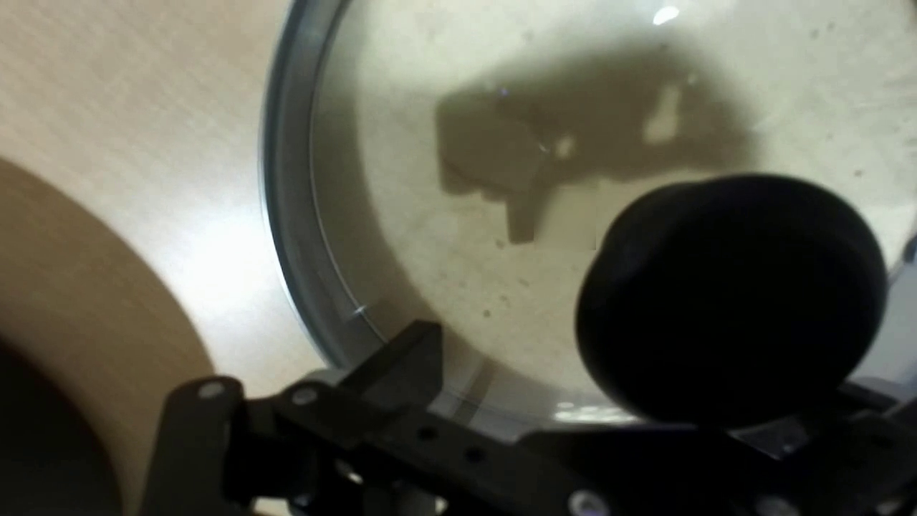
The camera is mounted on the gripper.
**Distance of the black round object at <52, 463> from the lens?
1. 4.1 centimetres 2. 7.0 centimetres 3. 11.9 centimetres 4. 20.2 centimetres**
4.

